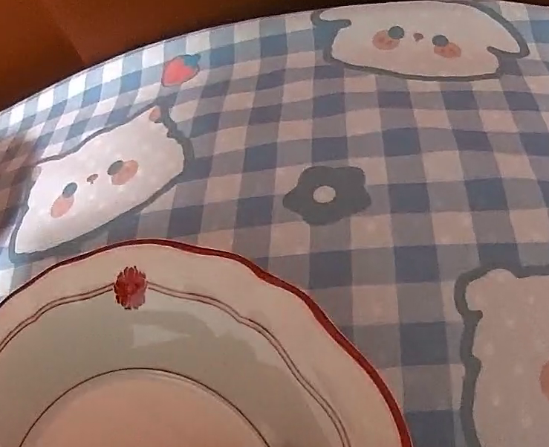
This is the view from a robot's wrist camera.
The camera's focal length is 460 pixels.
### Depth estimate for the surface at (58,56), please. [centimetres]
Somewhere near 28.2 centimetres.

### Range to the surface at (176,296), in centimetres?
Close to 12.8 centimetres.

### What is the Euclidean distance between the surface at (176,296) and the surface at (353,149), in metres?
About 0.096 metres, straight-line.

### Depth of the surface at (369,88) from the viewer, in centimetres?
Somewhere near 20.6 centimetres.

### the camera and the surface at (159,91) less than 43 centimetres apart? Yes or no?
Yes.

